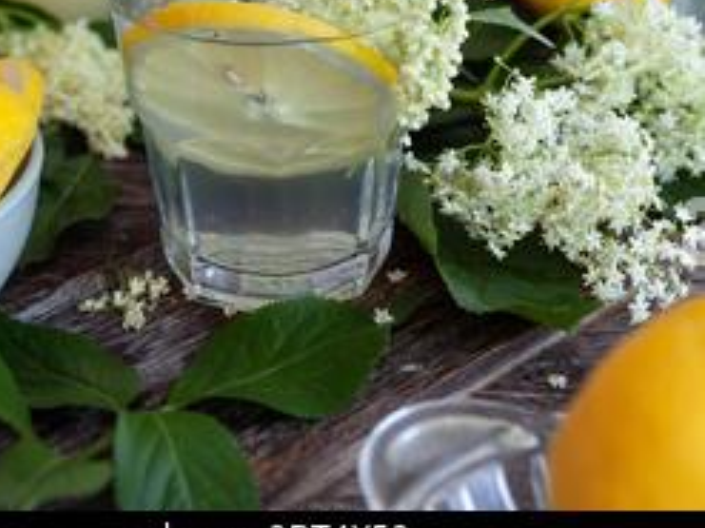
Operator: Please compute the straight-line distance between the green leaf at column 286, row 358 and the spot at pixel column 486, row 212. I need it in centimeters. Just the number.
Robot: 9.3
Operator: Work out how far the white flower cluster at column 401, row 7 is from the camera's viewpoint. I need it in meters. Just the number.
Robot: 0.721
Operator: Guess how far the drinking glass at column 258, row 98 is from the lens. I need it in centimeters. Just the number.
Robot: 72.0
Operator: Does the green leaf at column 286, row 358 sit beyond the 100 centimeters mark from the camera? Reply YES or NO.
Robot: NO
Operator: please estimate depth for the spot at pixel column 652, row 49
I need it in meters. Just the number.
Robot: 0.789
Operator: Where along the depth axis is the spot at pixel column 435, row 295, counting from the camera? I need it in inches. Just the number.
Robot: 29.8
